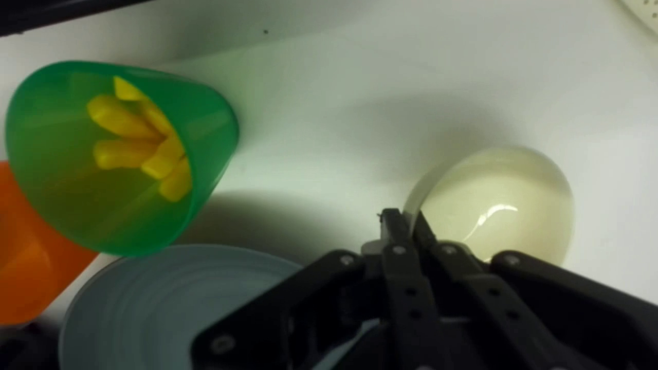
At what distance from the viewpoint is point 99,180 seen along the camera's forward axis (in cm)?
16.8

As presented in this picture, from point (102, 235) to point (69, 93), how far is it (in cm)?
5.8

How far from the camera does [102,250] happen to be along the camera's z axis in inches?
6.11

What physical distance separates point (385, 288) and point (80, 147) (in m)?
0.143

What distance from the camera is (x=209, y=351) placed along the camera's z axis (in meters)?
0.084

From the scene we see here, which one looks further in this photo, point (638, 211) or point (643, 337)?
point (638, 211)

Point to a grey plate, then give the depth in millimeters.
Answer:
(205,287), 254 millimeters

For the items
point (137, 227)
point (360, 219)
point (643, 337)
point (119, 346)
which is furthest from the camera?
point (119, 346)

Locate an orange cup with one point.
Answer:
(30, 252)

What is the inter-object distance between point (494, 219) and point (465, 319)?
0.326 feet

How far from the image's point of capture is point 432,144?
0.190m

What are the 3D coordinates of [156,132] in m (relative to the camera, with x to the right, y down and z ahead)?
(-0.082, -0.025, 0.178)

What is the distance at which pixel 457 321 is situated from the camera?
97mm

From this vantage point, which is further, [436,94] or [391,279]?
[436,94]

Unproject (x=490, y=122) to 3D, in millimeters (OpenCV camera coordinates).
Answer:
(77, -31, 182)

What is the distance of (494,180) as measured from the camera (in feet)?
0.589

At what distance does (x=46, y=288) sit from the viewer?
0.197 m

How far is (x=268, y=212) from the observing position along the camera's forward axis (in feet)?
0.724

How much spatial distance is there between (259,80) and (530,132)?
0.135 m

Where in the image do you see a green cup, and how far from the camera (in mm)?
[213,118], 163 mm
